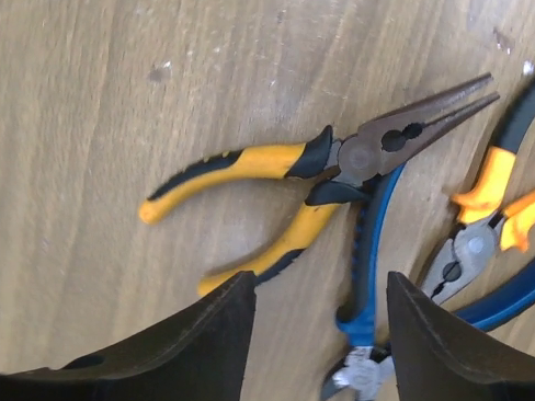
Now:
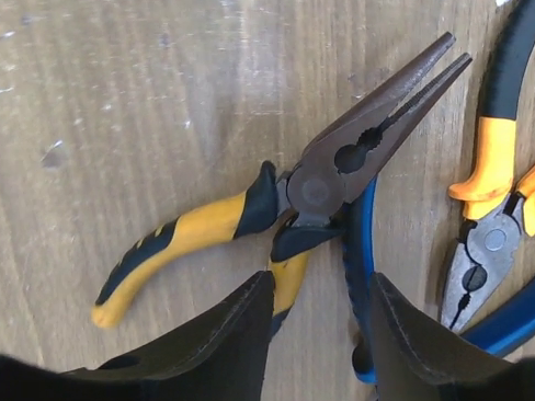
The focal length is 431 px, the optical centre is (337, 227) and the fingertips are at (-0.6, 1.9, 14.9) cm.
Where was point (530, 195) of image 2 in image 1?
[511, 217]
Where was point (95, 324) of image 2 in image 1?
[137, 218]
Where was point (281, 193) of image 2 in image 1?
[333, 152]
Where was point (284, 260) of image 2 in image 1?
[316, 206]
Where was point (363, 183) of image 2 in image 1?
[396, 163]
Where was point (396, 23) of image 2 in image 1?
[449, 61]
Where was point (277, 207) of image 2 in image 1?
[326, 162]
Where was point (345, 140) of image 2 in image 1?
[395, 126]
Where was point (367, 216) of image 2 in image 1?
[389, 192]
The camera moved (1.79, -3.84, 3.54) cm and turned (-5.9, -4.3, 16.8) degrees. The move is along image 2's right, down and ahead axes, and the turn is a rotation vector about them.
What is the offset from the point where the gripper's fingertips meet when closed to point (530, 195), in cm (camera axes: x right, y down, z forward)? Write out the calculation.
Same point in image 1: (511, 217)
Lens distortion: small
Corrected for the turn = (511, 217) rotated by (5.9, 4.3, -16.8) degrees = (535, 114)
Parallax in y = 114 - 195 = -81 px
Pixels from centre = 114 - 227 = -113 px
Depth = (focal length * move down - pixels from centre * move ahead) / parallax = (431 * (-3.84) - (-113) * 3.54) / (-81) = (-1655.04 - (-400.02)) / (-81) = -1255.02 / (-81) = 15.5 cm
Right of the camera = (x - centre x) * depth / focal length = (530 - 337) * 15.5 / 431 = 6.9 cm
Down from the camera = (y - centre y) * depth / focal length = (195 - 227) * 15.5 / 431 = -1.2 cm
Offset = (right, down, depth) - fingertips = (6.9, -1.2, 15.5) - (-0.6, 1.9, 14.9) = (7.5, -3.1, 0.6) cm
Would closing now pinch that exact spot? no
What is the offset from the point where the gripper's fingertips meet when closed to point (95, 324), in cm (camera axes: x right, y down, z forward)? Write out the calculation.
Same point in image 1: (137, 218)
Lens distortion: small
Corrected for the turn = (137, 218) rotated by (5.9, 4.3, -16.8) degrees = (174, 227)
Parallax in y = 227 - 324 = -97 px
Pixels from centre = 227 - 227 = 0 px
Depth = (focal length * move down - pixels from centre * move ahead) / parallax = (431 * (-3.84) - 0 * 3.54) / (-97) = (-1655.04 - 0) / (-97) = -1655.04 / (-97) = 17.1 cm
Right of the camera = (x - centre x) * depth / focal length = (95 - 337) * 17.1 / 431 = -9.6 cm
Down from the camera = (y - centre y) * depth / focal length = (324 - 227) * 17.1 / 431 = 3.8 cm
Offset = (right, down, depth) - fingertips = (-9.6, 3.8, 17.1) - (-0.6, 1.9, 14.9) = (-9.0, 1.9, 2.2) cm
Would closing now pinch that exact spot? no
